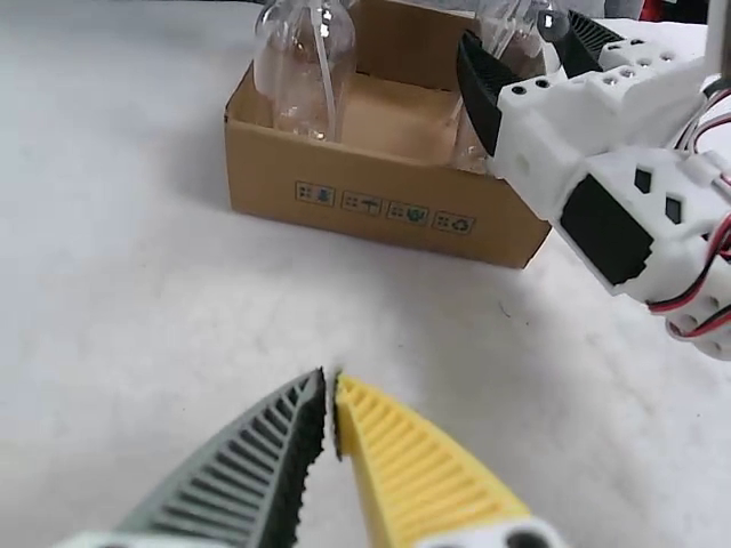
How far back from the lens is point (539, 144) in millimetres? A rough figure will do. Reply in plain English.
Depth: 208 mm.
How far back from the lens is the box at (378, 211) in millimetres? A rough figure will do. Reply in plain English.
Depth: 288 mm.
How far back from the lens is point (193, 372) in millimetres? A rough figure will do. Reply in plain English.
Depth: 230 mm.
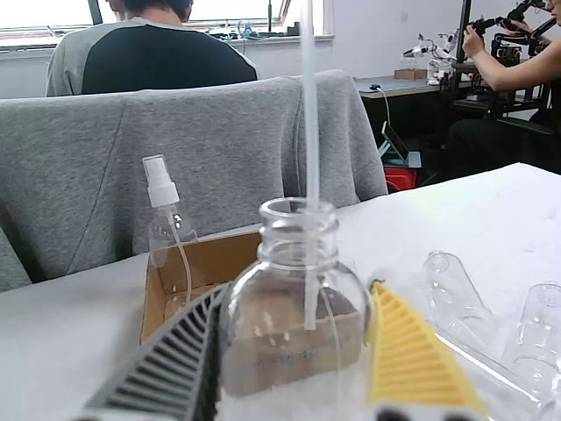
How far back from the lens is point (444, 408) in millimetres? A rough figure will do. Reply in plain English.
Depth: 74 mm.
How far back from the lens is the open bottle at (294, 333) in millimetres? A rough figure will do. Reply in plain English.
Depth: 101 mm.
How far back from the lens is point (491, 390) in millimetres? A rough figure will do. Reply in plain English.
Depth: 305 mm.
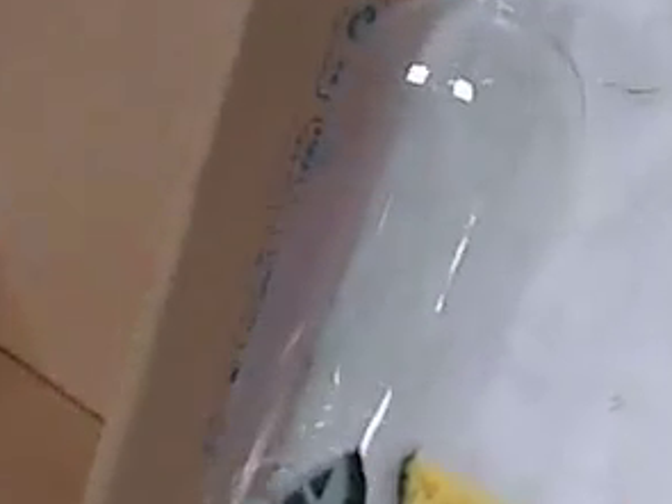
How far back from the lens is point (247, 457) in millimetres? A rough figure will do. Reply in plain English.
Depth: 248 mm.
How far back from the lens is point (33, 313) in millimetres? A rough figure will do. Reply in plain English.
Depth: 327 mm.
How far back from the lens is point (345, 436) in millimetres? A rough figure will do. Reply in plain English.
Depth: 247 mm.
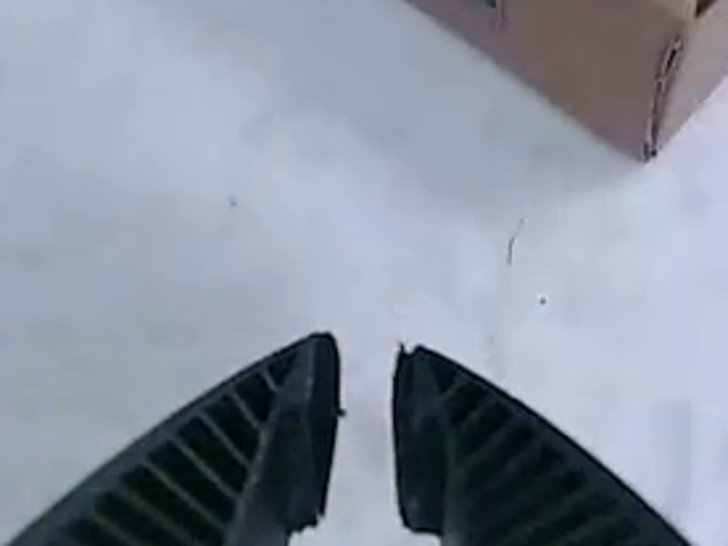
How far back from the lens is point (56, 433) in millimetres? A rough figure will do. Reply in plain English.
Depth: 249 mm.
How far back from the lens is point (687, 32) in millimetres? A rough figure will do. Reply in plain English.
Depth: 210 mm.
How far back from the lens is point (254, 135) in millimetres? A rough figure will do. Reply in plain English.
Depth: 278 mm.
